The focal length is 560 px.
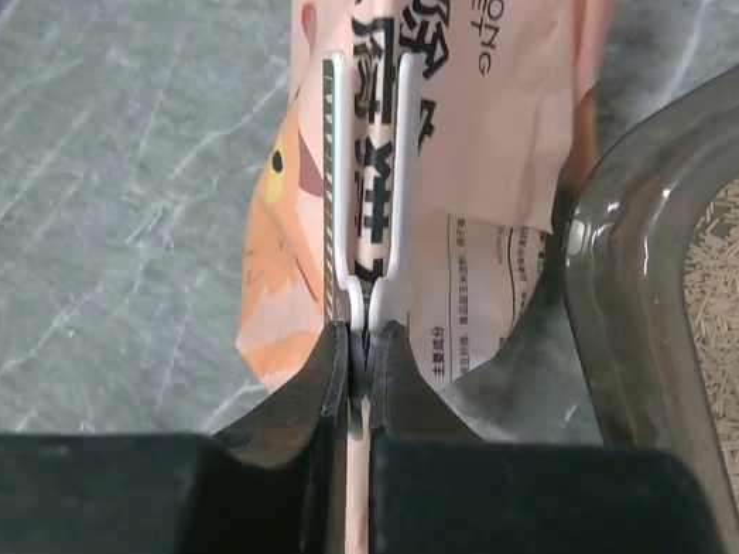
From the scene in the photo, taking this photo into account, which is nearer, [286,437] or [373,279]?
[286,437]

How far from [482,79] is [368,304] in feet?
0.279

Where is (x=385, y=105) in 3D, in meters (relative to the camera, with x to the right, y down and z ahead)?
(0.004, -0.043, 0.139)

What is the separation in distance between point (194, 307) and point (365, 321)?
0.783 feet

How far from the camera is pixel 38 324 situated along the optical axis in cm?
41.1

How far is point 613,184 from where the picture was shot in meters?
0.183

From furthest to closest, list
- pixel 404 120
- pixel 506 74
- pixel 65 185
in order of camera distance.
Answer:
1. pixel 65 185
2. pixel 506 74
3. pixel 404 120

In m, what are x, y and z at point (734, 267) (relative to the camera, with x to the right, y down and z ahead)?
(0.154, -0.004, 0.227)

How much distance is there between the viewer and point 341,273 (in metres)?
0.144

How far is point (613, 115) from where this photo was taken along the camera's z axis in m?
0.256

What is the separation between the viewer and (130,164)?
378 millimetres

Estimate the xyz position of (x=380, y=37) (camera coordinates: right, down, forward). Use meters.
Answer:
(0.003, -0.061, 0.139)

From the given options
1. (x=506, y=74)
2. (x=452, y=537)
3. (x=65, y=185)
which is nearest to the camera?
(x=452, y=537)

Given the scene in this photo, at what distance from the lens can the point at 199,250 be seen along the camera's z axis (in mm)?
352

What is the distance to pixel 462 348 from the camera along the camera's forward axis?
202 millimetres

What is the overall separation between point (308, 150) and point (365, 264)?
0.049 m

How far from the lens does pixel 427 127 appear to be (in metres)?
0.162

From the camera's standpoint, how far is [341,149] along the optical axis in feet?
0.453

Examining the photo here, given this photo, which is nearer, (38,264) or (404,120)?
(404,120)

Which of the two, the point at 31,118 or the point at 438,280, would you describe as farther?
the point at 31,118

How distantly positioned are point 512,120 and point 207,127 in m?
0.228

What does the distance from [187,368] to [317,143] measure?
0.764 feet

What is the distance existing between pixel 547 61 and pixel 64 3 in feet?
1.257
